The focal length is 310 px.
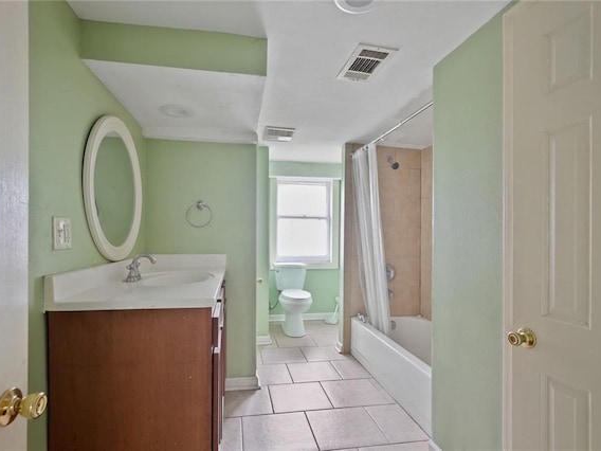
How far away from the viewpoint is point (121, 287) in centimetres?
152

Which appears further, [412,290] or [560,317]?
[412,290]

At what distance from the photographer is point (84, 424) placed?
3.88 feet

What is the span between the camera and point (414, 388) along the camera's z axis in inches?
81.3

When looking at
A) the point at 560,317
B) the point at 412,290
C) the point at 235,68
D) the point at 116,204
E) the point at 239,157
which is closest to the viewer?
the point at 560,317

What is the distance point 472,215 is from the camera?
144 centimetres

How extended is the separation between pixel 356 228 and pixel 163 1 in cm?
241

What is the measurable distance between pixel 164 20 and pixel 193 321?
1.33 m

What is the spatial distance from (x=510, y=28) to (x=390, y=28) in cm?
45

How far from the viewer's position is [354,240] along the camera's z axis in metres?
3.20

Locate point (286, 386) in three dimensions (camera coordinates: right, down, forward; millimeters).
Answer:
(-117, 1294, 2459)

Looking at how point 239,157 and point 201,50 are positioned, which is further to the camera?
point 239,157

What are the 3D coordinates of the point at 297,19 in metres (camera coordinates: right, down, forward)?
(-0.01, -0.88, 1.31)

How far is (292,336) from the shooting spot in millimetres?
3688

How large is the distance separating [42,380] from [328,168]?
12.1ft

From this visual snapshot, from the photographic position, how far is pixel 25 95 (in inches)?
25.6

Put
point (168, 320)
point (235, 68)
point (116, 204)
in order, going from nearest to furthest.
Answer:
point (168, 320) → point (235, 68) → point (116, 204)

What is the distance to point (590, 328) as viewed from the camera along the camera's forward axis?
911 millimetres

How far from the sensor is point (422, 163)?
333 centimetres

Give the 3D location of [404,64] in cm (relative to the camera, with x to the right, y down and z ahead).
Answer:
(56, -86, 165)

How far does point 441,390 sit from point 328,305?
279 centimetres

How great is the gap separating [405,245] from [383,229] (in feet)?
1.05
